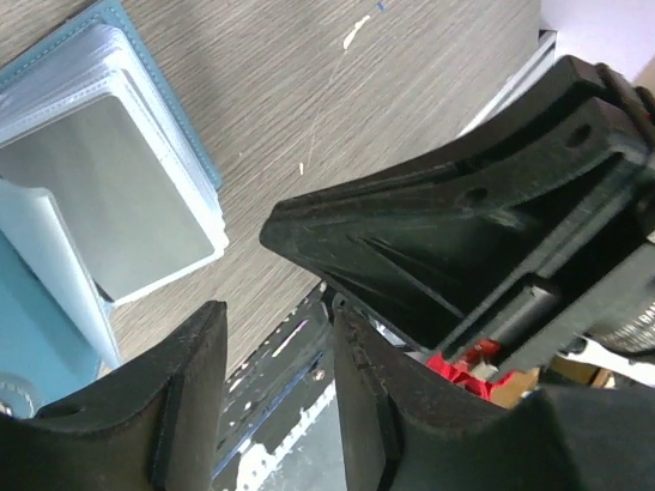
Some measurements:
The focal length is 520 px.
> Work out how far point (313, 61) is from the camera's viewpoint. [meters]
0.30 meters.
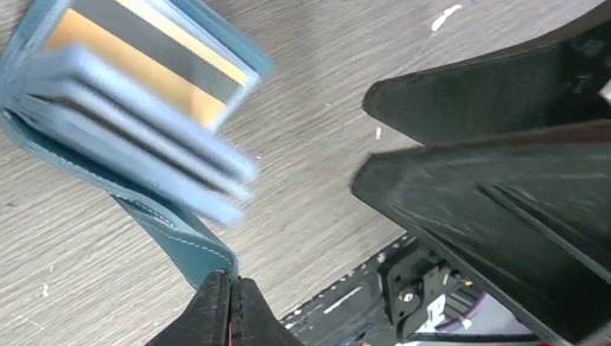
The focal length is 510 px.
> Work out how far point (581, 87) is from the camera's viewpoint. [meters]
0.22 meters.
